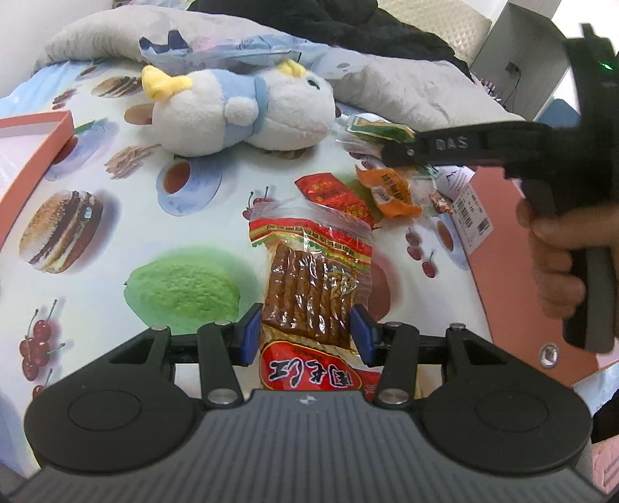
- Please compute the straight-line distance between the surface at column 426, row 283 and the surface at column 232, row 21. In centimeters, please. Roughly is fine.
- about 61 cm
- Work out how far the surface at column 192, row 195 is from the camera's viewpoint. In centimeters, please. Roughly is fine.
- about 27 cm
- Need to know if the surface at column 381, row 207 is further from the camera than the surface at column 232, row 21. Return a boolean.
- false
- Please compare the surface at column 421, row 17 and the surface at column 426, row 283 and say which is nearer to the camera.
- the surface at column 426, row 283
